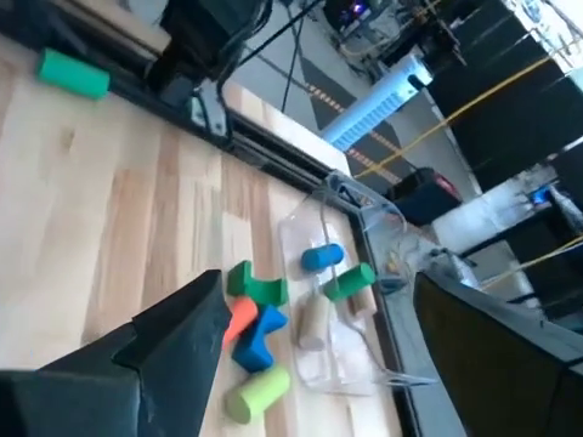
camera-to-point column 300, row 352 distance ... 0.4 m
camera-to-point column 369, row 43 distance ... 4.8 m
camera-to-point column 481, row 203 distance ... 3.8 m
camera-to-point column 468, row 283 distance ... 3.1 m
camera-to-point column 343, row 52 distance ... 4.7 m
camera-to-point column 50, row 146 distance ... 0.4 m
Euclidean distance point column 343, row 52 to point column 369, row 43 ... 0.4 m
